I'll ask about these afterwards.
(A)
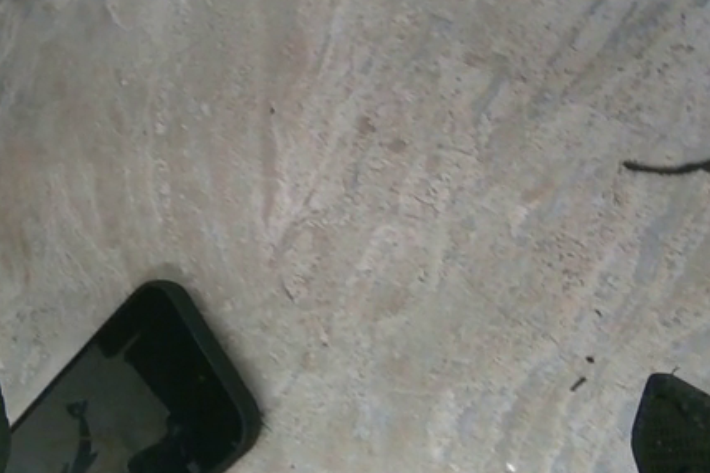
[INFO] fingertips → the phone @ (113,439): 7.4 inches
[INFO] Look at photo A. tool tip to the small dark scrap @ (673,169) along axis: 3.6 inches
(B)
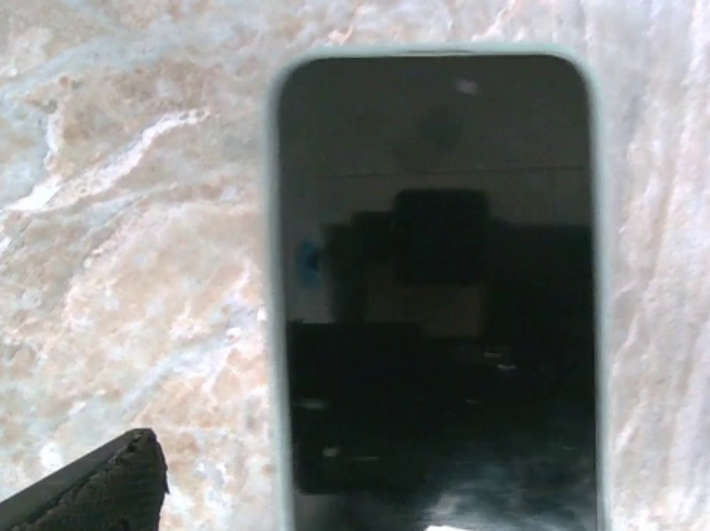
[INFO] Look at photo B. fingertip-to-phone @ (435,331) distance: 1.4 inches
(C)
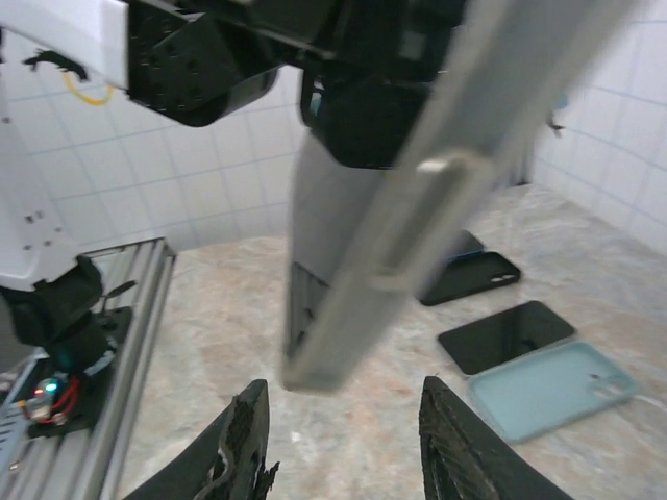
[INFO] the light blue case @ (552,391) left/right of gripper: right
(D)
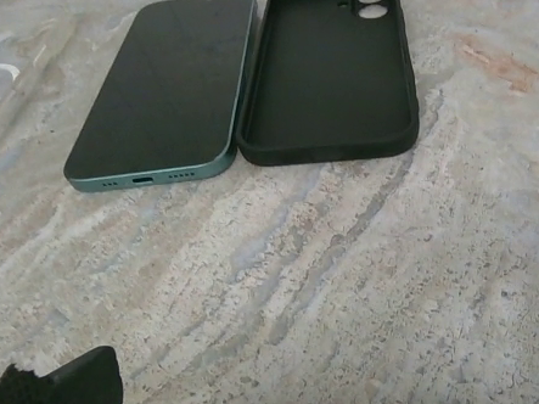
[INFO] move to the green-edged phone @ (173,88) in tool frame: 3.2 inches to the left, 0.9 inches up, 5.9 inches forward
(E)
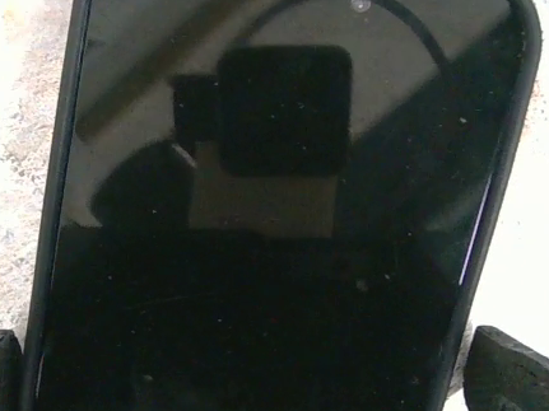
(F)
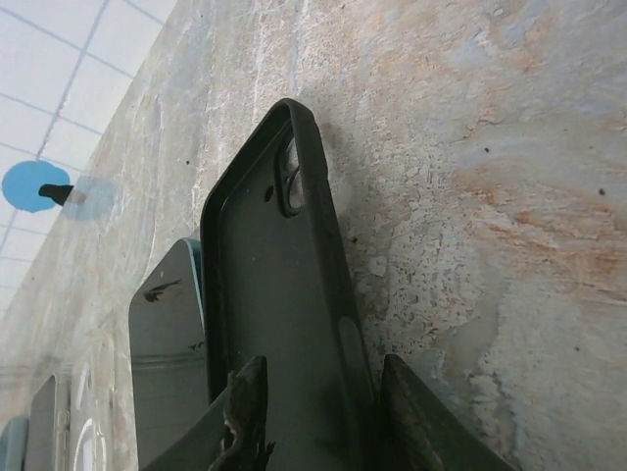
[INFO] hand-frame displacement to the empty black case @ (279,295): 0.6 inches to the left, 0.1 inches up, 1.3 inches forward
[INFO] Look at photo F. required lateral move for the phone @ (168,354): left
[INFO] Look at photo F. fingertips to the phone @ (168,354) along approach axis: 2.2 inches
